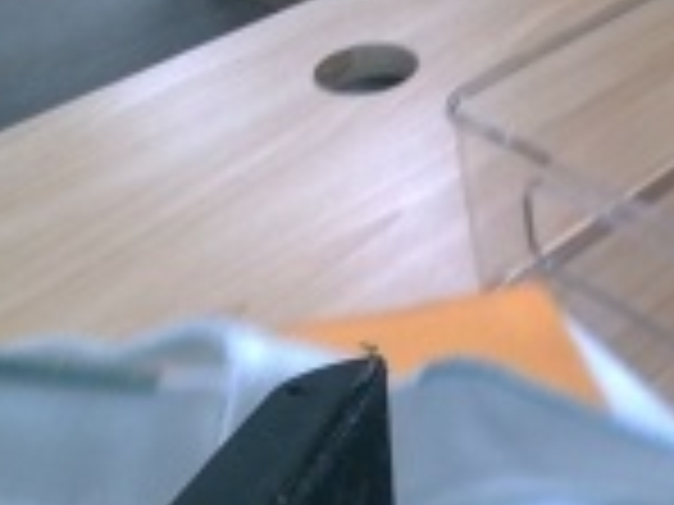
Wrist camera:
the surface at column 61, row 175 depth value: 0.46 m
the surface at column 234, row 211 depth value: 0.41 m
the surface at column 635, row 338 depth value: 0.31 m
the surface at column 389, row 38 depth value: 0.51 m
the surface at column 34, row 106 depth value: 1.85 m
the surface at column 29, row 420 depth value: 0.16 m
